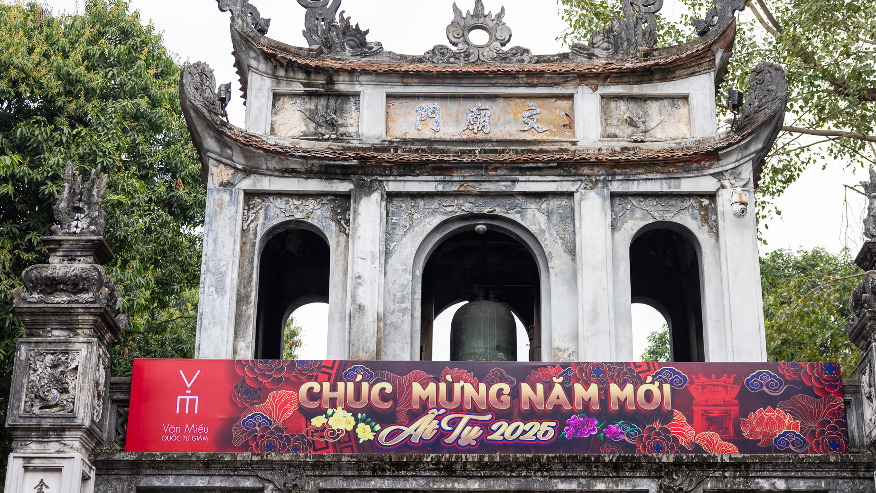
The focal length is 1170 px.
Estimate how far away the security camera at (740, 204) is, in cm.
1402.3
